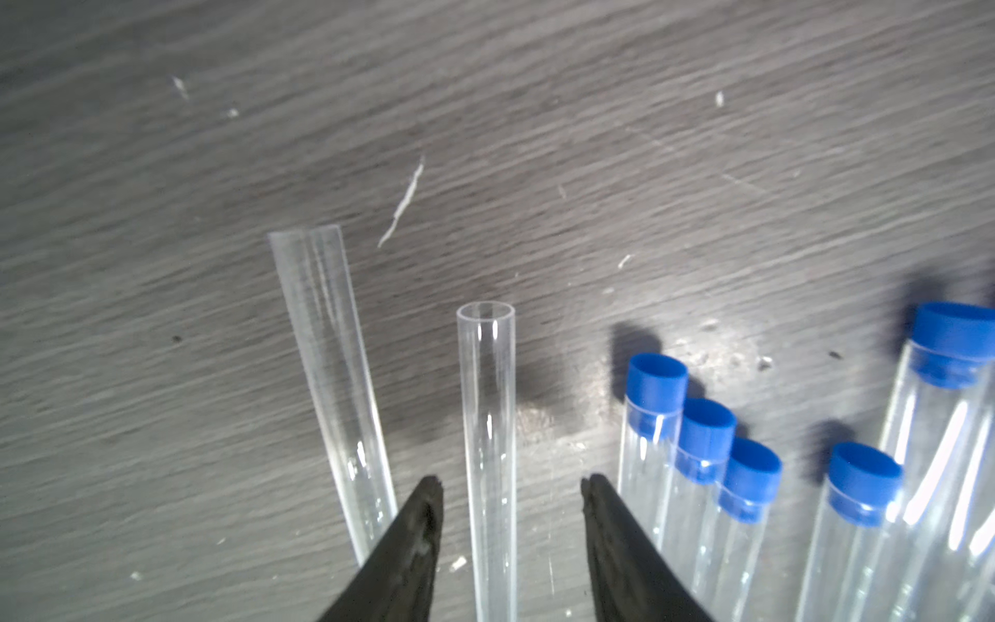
**Question:** I need the offset from my fingertips to the uncapped test tube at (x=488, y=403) along my own left/right, up/down and forward/back axes. (Unit: mm) Answer in JSON. Use signs: + is right and up and forward.
**Answer:** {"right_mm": -4, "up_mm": 15, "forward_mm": 19}

